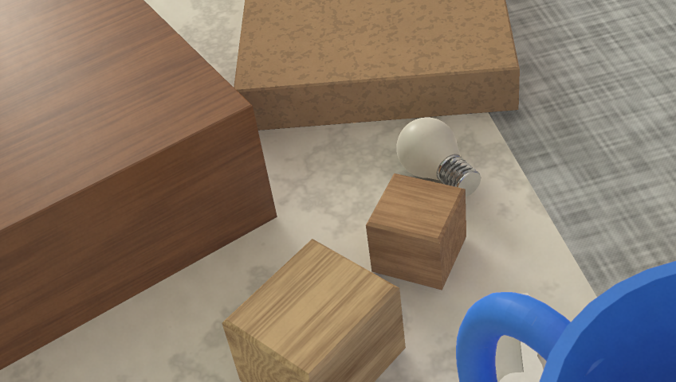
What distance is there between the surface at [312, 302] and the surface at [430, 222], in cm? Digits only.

5.3

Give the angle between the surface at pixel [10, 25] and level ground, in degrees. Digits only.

0

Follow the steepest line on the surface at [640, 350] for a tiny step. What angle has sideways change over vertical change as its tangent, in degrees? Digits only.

0

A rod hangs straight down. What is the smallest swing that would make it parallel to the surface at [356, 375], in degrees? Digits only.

0

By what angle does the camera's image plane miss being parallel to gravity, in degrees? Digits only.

45

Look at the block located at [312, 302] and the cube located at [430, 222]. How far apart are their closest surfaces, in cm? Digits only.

1.9

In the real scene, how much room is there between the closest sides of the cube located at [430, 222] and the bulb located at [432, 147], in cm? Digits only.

1.1

